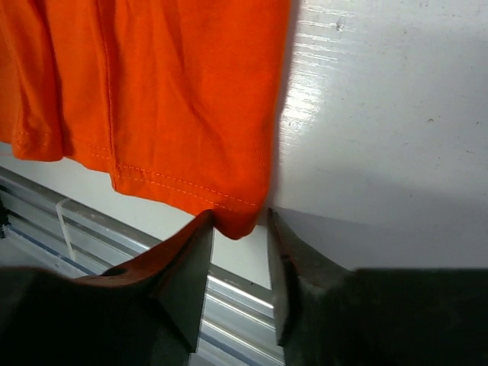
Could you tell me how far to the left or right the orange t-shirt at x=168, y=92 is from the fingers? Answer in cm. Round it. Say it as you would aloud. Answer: left three centimetres
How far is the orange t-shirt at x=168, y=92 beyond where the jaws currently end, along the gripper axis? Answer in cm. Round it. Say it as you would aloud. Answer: four centimetres
